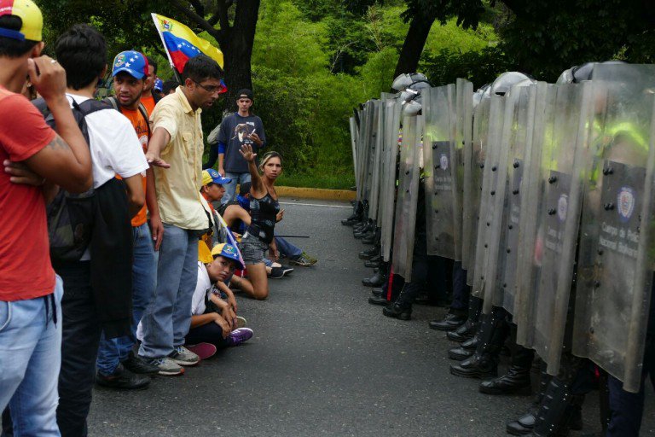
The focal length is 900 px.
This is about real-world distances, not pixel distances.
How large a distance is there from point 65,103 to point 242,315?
5.01 metres

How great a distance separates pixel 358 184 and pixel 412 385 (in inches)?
317

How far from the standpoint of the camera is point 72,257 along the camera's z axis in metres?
3.50

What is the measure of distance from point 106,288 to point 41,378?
654 millimetres

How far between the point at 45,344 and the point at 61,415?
2.14 feet

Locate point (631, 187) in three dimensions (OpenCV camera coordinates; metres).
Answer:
(1.25, -0.13, 3.72)

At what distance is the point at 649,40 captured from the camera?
1328cm

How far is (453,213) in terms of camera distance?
6953 millimetres

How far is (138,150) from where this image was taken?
368 centimetres

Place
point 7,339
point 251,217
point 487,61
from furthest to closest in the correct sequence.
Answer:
point 487,61
point 251,217
point 7,339

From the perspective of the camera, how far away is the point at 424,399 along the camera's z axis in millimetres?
5539

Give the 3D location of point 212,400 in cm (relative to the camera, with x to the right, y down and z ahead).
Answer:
(-67, 107, 529)

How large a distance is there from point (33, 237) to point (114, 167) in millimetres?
820

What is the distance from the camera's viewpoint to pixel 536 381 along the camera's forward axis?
6090 mm

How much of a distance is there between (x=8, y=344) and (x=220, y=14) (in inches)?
660

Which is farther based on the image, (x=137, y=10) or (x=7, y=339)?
(x=137, y=10)

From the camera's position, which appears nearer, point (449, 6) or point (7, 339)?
point (7, 339)

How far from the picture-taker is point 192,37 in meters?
7.76

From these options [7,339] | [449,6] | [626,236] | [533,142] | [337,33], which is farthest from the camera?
[337,33]

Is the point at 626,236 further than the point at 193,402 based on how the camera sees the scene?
No

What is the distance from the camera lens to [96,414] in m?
4.89

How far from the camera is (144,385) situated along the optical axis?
17.8ft

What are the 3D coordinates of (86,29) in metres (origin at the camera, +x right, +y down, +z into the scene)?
(-0.99, -0.77, 3.70)
